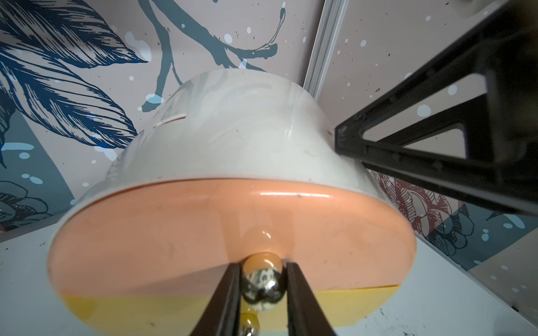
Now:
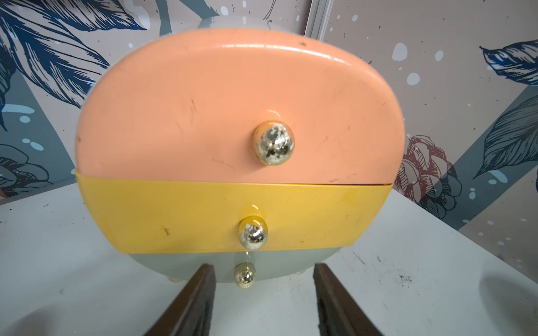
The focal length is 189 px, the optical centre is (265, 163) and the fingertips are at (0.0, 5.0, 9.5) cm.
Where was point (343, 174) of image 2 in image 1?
[344, 282]
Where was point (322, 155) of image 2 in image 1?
[321, 272]
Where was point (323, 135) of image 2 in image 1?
[321, 259]
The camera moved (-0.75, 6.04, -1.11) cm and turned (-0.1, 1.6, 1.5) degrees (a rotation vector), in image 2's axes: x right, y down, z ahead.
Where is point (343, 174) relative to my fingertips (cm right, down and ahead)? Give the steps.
In image 1: (344, 282)
Lens distortion: small
With the camera's turn undone = (344, 282) rotated by (0.1, -1.6, -1.5) degrees = (341, 278)
Disparity in y = 278 − 174 = 104 px
Pixels from centre = 278 − 163 = 115 px
Depth = (focal length × move down − pixels from centre × move ahead) / disparity = (189 × 6.04 − 115 × (-1.11)) / 104 = (1141.56 − (-127.65)) / 104 = 1269.21 / 104 = 12.2 cm
Right of the camera = (x − centre x) × depth / focal length = (343 − 265) × 12.2 / 189 = 5.0 cm
Down from the camera = (y − centre y) × depth / focal length = (174 − 163) × 12.2 / 189 = 0.7 cm
From the fingertips = (right, down, depth) − fingertips = (5.0, 0.7, 12.2) − (0.0, 5.0, 9.5) = (5.0, -4.3, 2.7) cm
Between the fingers? no
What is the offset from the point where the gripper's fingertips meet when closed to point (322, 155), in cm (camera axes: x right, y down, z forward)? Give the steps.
In image 1: (321, 272)
Lens distortion: small
With the camera's turn undone = (321, 272) rotated by (0.1, -1.6, -1.5) degrees = (318, 269)
Disparity in y = 269 − 155 = 114 px
Pixels from centre = 269 − 163 = 106 px
Depth = (focal length × move down − pixels from centre × move ahead) / disparity = (189 × 6.04 − 106 × (-1.11)) / 114 = (1141.56 − (-117.66)) / 114 = 1259.22 / 114 = 11.0 cm
Right of the camera = (x − centre x) × depth / focal length = (322 − 265) × 11.0 / 189 = 3.3 cm
Down from the camera = (y − centre y) × depth / focal length = (155 − 163) × 11.0 / 189 = -0.5 cm
From the fingertips = (right, down, depth) − fingertips = (3.3, -0.5, 11.0) − (0.0, 5.0, 9.5) = (3.3, -5.5, 1.5) cm
Between the fingers? no
